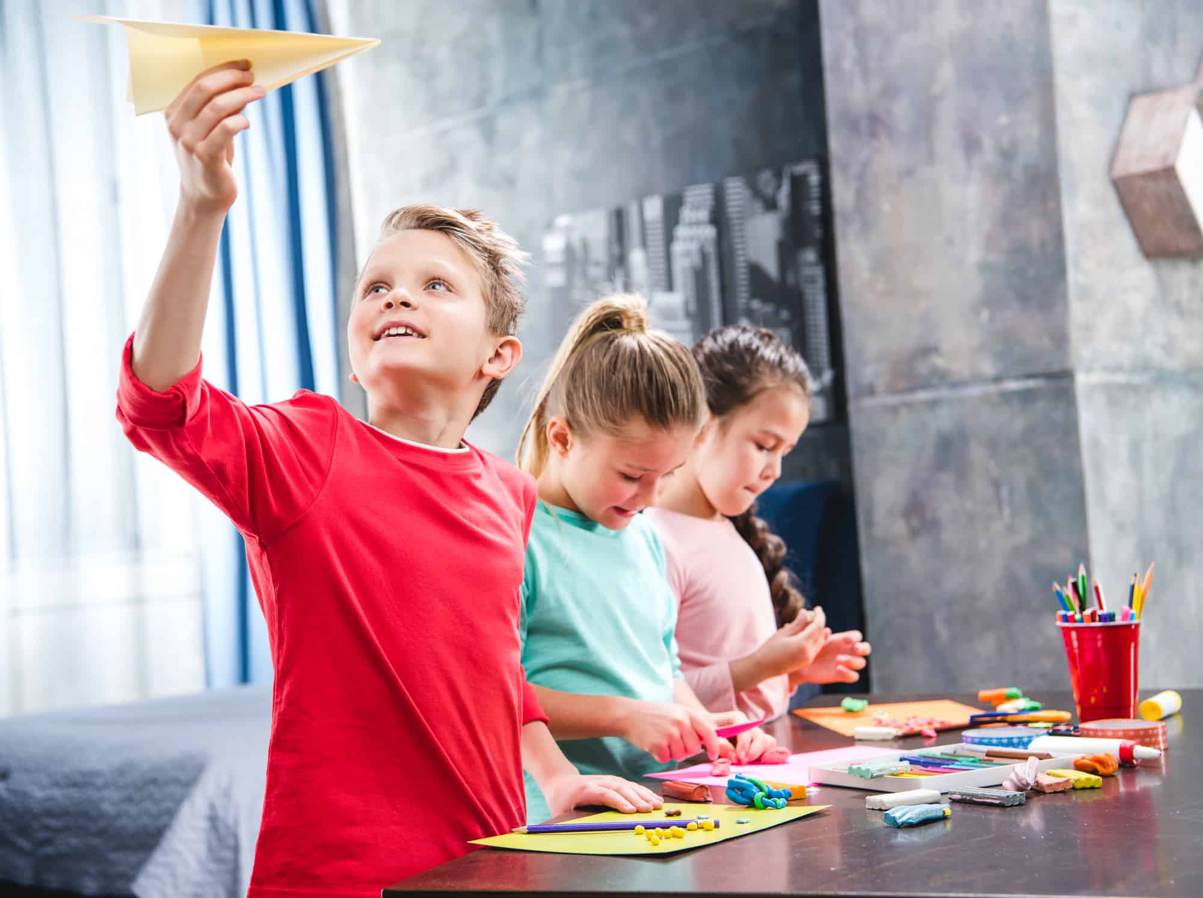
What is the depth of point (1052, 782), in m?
0.894
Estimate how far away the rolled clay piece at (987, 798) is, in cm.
85.4
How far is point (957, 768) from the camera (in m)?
0.944
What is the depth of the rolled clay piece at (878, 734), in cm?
121.6
